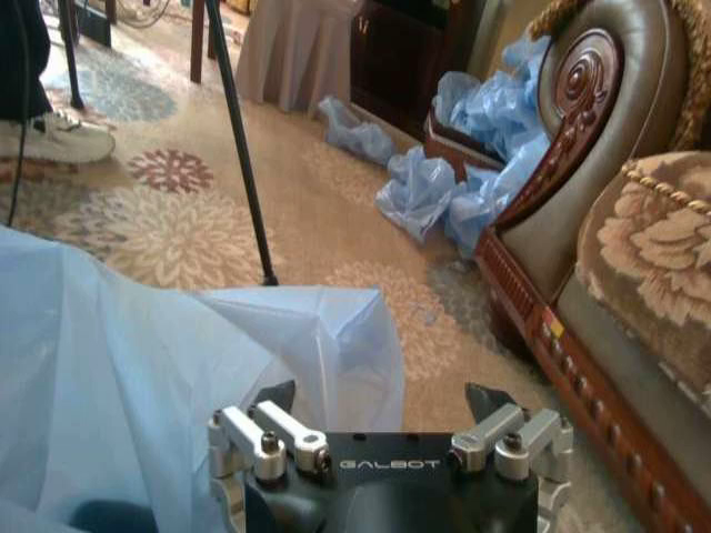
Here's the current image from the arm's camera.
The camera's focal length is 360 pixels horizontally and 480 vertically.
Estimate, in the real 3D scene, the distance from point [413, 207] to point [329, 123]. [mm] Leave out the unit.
531
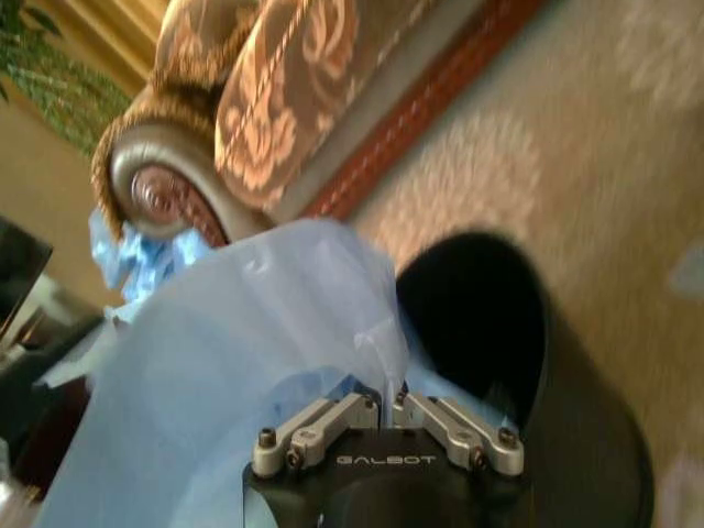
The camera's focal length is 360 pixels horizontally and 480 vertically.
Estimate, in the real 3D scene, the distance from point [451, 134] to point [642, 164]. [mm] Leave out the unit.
445
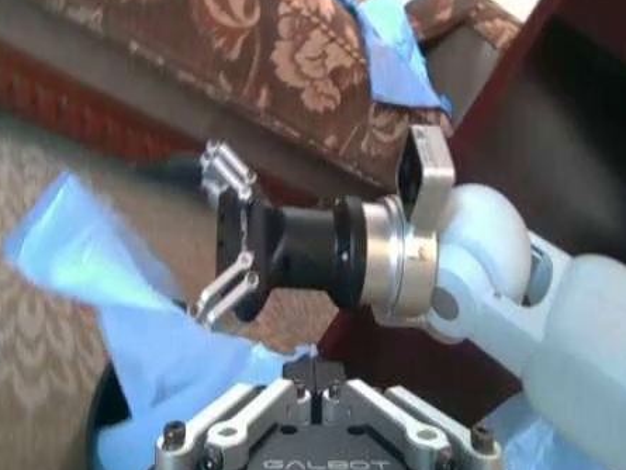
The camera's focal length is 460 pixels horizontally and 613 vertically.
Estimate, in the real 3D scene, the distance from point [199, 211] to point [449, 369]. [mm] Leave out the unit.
624
